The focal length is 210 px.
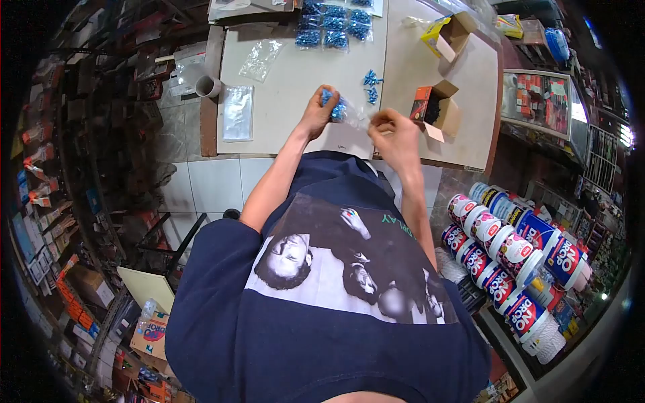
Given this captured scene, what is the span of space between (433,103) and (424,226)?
42.5cm

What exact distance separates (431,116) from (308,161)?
0.428 m

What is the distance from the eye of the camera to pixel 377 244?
274 mm

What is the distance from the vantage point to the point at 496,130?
2.208 feet

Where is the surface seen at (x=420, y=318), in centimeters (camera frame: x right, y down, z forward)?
(10.1, 12.4, 17.6)

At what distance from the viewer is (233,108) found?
19.02 inches

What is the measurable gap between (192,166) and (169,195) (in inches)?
12.74

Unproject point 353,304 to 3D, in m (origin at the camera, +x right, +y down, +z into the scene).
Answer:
(0.027, 0.095, 0.171)

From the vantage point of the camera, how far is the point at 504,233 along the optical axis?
1.119m

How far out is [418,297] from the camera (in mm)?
200

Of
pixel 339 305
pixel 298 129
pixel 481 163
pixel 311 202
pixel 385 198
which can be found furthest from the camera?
pixel 481 163

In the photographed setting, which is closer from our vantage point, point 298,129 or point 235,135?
point 298,129

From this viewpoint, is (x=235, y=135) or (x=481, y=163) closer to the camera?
(x=235, y=135)

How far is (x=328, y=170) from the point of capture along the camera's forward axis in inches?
18.67

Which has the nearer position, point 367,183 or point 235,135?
point 367,183

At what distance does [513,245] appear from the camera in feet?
3.316

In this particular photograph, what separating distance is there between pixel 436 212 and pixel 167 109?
8.109ft

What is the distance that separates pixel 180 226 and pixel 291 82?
1.527 meters

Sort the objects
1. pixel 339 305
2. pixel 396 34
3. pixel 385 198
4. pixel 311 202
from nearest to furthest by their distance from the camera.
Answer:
pixel 339 305 → pixel 311 202 → pixel 385 198 → pixel 396 34

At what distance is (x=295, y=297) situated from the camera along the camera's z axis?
17.0 centimetres

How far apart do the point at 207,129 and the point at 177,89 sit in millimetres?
878

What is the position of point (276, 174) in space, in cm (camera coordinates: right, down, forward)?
(-9.4, -5.1, 39.3)

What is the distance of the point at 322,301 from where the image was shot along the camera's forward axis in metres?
0.169
